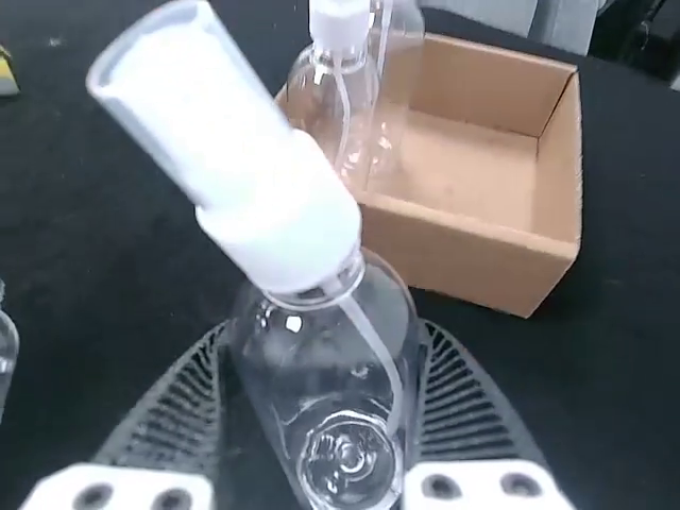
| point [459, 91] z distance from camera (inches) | 12 |
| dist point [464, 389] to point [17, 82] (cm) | 37 |
